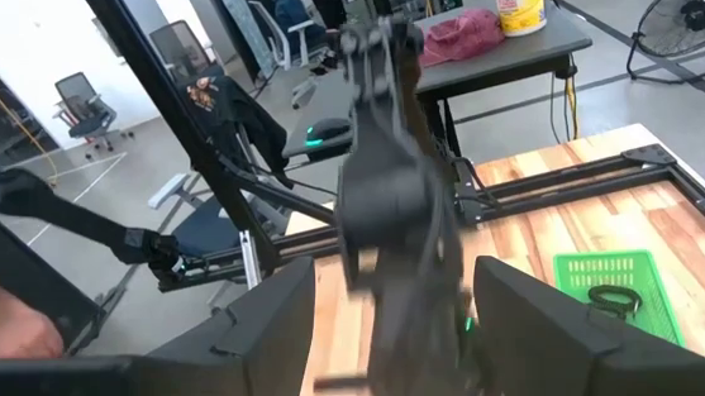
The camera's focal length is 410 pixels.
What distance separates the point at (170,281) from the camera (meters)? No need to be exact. 0.9 meters
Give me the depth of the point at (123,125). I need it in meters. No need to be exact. 5.2 meters
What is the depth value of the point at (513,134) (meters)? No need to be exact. 2.5 meters
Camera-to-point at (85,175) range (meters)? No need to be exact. 4.7 meters
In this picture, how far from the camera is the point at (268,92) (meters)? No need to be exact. 4.3 meters
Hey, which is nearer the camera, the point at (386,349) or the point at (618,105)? the point at (386,349)
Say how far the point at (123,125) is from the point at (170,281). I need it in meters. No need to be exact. 5.1 meters
